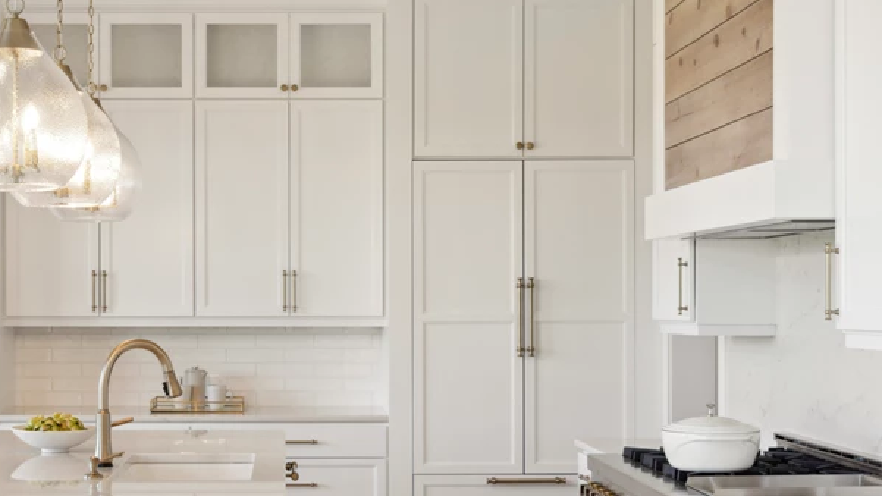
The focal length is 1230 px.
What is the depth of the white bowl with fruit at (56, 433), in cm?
344.9
